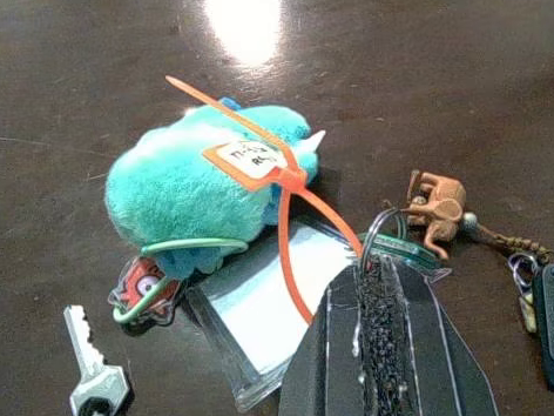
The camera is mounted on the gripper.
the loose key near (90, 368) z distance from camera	19.1cm.
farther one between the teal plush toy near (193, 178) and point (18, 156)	Point (18, 156).
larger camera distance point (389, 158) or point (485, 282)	Point (389, 158).
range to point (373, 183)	22.0cm.
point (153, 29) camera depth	31.5cm.
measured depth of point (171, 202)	18.2cm.
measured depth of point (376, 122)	24.0cm.
